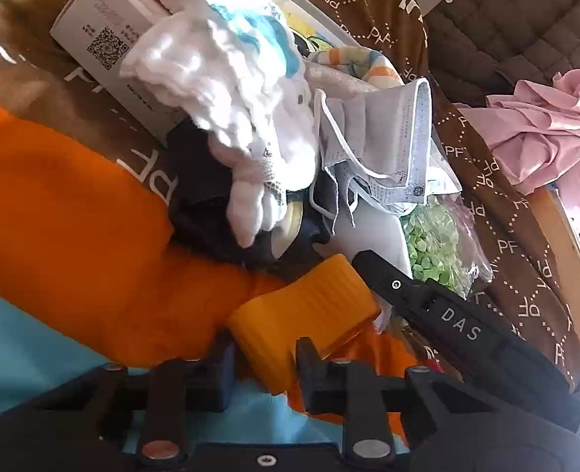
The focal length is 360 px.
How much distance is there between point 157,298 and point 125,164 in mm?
56

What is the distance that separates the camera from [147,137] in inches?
6.13

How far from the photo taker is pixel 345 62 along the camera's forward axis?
320mm

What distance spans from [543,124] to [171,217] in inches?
26.78

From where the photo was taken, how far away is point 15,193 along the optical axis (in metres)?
0.093

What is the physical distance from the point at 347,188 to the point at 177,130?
91 mm

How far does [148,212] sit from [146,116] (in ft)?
0.210

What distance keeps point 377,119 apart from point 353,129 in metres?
0.016

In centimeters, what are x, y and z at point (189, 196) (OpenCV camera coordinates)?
(-4.5, -1.8, 15.7)

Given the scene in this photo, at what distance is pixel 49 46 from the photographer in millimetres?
132

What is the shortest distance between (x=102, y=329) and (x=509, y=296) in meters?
0.436

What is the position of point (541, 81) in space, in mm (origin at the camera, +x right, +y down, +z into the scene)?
(564, -351, 597)

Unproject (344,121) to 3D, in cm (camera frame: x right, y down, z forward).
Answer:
(3.2, -6.6, 19.9)

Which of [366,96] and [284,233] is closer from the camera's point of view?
[284,233]

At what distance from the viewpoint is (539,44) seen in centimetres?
61.9

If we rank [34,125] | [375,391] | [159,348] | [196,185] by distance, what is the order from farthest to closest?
[196,185] > [159,348] > [34,125] > [375,391]

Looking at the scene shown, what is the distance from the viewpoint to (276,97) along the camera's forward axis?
0.152 metres

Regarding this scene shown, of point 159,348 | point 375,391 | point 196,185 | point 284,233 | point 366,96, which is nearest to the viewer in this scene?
point 375,391

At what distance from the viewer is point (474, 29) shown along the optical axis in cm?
72.3

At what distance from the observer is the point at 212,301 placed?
0.159m

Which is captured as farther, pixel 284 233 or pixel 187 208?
pixel 284 233

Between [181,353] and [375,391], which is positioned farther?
[181,353]

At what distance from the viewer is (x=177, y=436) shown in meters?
0.060
